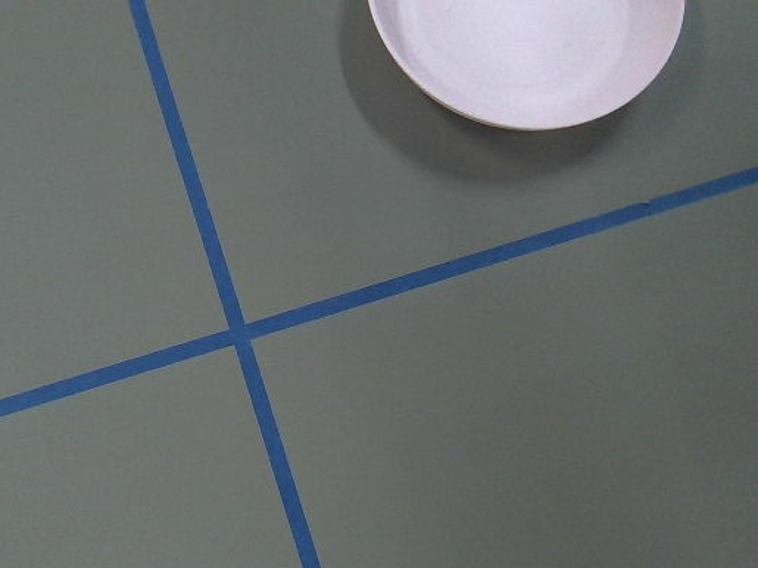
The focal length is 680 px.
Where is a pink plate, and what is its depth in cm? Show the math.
Pixel: (523, 65)
Edge pixels: (399, 64), (663, 64)
Span in pixels = 663 − 399 = 264 px
Physical span ≈ 16.2 cm
Distance from the camera = focal length × physical span ÷ span in pixels = 680 × 16.2 ÷ 264 = 41.7 cm
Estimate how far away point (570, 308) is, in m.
0.422
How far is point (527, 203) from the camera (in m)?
0.430
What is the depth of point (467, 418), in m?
0.412
